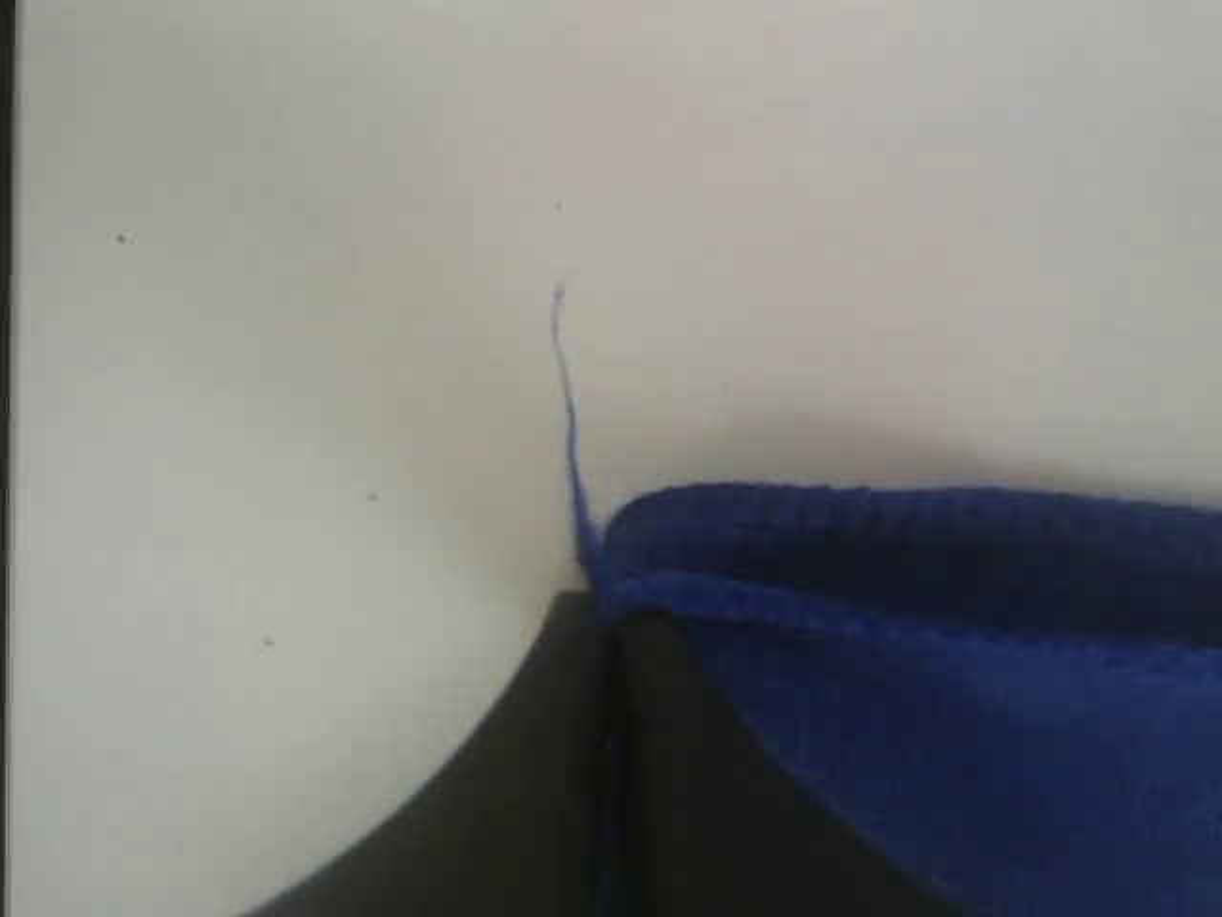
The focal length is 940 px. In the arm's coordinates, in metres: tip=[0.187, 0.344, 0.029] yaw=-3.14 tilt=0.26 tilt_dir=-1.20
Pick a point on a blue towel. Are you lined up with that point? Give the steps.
Blue towel: pixel (955, 669)
Spot straight below the gripper: (615, 619)
Gap right in the picture ≈ 0.047 m
Gap up in the picture ≈ -0.002 m
Picture right, in the arm's axes = (cos(yaw), sin(yaw)) = (cos(-3.14), sin(-3.14)) = (-1.000, -0.002)
Picture up, in the arm's axes = (-sin(yaw), cos(yaw)) = (0.002, -1.000)
Move = gap right * picture right + gap up * picture up = 0.047 * (-1.000, -0.002) + (-0.002) * (0.002, -1.000) = (-0.047, 0.002) m
New position = tip + move = (0.187, 0.344) + (-0.047, 0.002) = (0.140, 0.346) m
Length of the move = sqrt((-0.047)^2 + 0.002^2) = 0.047 m
Lined up (within 0.02 m)? 0.047 >= 0.02, so no
